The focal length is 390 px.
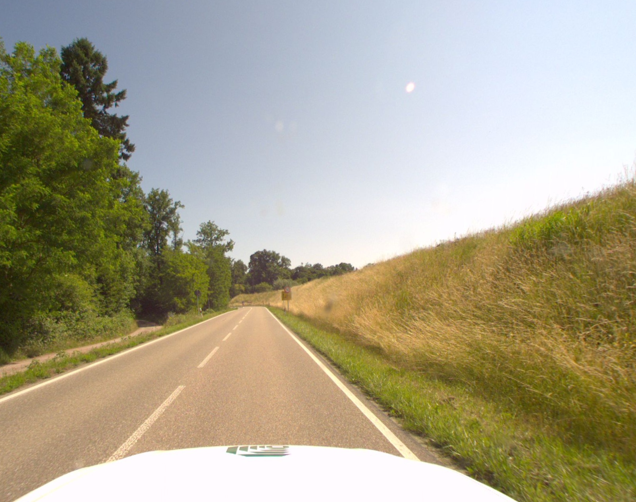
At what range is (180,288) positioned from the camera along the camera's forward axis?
4501 cm

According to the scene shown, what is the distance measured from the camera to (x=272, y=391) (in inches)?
247

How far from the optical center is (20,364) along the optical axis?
12833 millimetres

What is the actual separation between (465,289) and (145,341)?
1161 centimetres

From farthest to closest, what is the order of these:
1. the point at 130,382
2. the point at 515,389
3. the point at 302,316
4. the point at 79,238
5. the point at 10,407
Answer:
the point at 302,316 → the point at 79,238 → the point at 130,382 → the point at 515,389 → the point at 10,407

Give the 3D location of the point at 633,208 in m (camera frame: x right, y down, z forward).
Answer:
(6.86, -0.83, 10.12)

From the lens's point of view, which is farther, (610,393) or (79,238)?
(79,238)

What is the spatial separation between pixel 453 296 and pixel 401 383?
5933mm

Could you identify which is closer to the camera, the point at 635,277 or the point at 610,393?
the point at 610,393

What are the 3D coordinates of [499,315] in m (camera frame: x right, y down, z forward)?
(3.44, 1.28, 8.15)

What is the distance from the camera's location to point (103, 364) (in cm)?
875

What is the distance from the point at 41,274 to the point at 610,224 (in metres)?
22.1

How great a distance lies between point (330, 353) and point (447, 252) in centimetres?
1279

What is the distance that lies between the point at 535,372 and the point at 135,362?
8.48 m

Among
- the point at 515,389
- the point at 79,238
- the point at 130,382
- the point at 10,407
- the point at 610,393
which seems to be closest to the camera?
the point at 610,393

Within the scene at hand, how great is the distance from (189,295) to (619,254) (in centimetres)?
4372

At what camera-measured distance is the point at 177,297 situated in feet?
148

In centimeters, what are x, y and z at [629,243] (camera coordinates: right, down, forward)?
(648, -8, 958)

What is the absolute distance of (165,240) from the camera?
63.5m

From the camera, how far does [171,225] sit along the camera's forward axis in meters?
65.1

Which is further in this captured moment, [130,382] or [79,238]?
[79,238]

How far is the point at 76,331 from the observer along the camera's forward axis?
2117 centimetres

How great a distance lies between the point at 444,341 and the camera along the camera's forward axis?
26.7 ft
